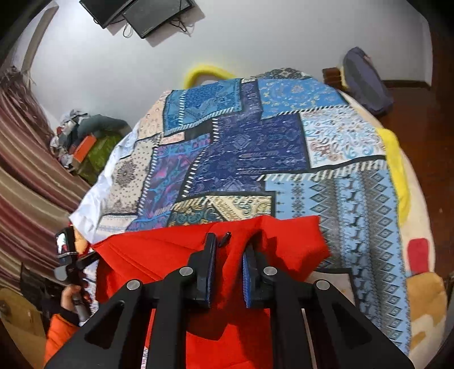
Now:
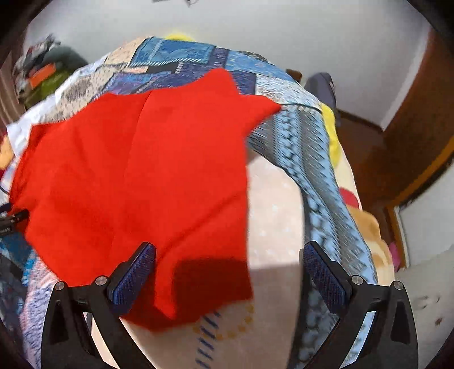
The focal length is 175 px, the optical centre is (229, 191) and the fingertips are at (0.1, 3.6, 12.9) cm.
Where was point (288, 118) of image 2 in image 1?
[352, 190]
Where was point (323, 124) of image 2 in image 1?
[390, 177]
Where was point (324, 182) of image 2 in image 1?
[389, 266]
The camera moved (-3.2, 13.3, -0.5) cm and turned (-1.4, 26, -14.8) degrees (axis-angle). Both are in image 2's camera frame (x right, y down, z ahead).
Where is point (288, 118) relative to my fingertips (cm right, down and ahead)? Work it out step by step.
In image 1: (352, 190)
Lens distortion: too large to triangulate
Depth by eye ~ 23.9 cm
Right of the camera ~ 9.1 cm
Down from the camera ~ -11.2 cm
From the fingertips = (right, down, depth) - fingertips = (9.1, -11.2, 23.9) - (0.1, 3.6, 12.9) = (9.0, -14.8, 11.0) cm
Would the fingertips close on that exact spot? no
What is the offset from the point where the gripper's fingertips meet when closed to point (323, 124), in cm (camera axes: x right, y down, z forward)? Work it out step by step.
In image 1: (390, 177)
Lens distortion: too large to triangulate
Depth by eye ~ 24.4 cm
Right of the camera ~ 15.7 cm
Down from the camera ~ -11.1 cm
From the fingertips = (right, down, depth) - fingertips = (15.7, -11.1, 24.4) - (0.1, 3.6, 12.9) = (15.6, -14.7, 11.5) cm
Would the fingertips close on that exact spot? no
